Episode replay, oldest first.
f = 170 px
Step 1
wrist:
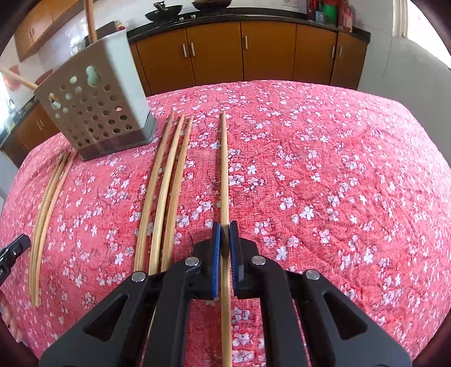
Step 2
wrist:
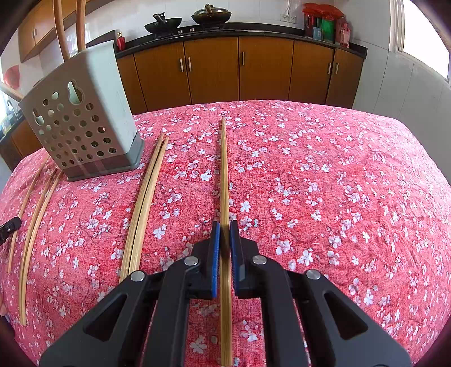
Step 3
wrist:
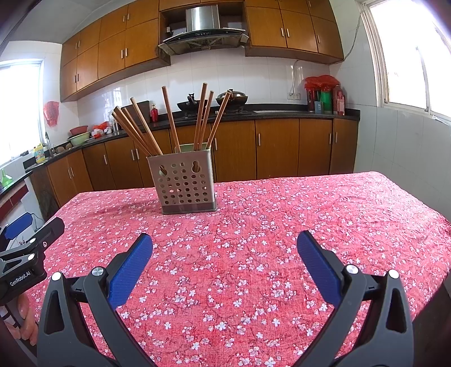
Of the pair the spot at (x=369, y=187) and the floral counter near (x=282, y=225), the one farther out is the spot at (x=369, y=187).
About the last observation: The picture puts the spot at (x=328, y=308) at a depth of 14.6 centimeters.
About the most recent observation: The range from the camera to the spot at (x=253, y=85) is 174.9 centimeters.
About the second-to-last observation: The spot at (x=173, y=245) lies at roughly 12.0 centimeters from the camera.
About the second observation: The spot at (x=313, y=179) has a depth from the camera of 15.7 centimeters.
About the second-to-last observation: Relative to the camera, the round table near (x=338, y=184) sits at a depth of 15.2 centimeters.
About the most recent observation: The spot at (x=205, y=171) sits 34.2 centimeters from the camera.
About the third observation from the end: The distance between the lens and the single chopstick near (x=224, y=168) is 15.7 centimeters.
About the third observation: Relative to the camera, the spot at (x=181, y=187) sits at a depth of 35.7 centimeters.
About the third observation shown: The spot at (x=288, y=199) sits 40.1 centimeters from the camera.
